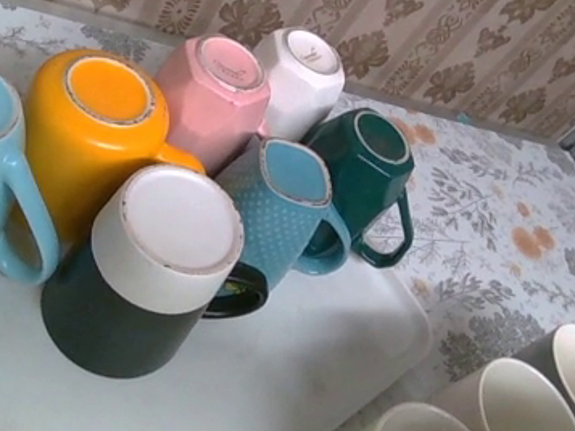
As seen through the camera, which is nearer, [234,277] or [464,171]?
[234,277]

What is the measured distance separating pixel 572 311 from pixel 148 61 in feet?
1.589

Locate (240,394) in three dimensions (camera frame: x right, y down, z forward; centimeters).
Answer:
(-2.9, 11.0, 39.6)

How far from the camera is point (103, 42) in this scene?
51.2 centimetres

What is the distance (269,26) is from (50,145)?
0.346m

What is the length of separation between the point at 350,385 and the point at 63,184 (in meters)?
0.237

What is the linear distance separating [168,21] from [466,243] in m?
0.360

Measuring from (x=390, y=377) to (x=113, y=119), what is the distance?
0.274 meters

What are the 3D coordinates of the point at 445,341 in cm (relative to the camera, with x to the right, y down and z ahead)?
(12.9, 10.2, 52.3)

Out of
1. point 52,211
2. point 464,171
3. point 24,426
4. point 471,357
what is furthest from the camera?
point 464,171

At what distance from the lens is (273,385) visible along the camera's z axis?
41.2 centimetres

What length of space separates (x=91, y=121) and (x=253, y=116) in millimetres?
109

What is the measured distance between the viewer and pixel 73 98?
1.066 feet

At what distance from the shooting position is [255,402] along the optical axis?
1.307 feet

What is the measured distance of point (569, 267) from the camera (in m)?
0.696

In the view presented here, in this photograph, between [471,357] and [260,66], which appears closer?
[260,66]

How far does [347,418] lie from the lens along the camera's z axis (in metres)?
0.427

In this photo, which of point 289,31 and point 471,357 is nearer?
point 289,31

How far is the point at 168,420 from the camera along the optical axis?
1.191ft

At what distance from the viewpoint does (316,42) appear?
18.07 inches

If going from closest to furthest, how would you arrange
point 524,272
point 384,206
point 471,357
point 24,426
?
1. point 24,426
2. point 384,206
3. point 471,357
4. point 524,272

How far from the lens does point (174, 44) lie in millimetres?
572

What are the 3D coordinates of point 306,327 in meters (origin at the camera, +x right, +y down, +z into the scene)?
(0.014, 0.078, 0.453)
